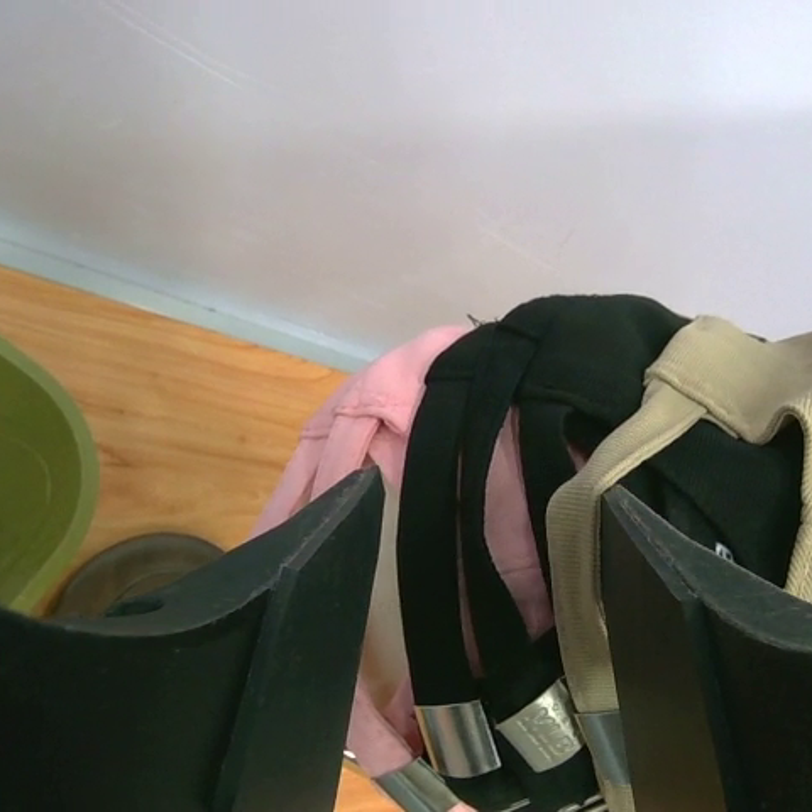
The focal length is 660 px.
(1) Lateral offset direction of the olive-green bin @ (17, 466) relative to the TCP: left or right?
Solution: Left, I think.
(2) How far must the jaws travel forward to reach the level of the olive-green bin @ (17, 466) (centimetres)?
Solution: 12.6 centimetres forward.
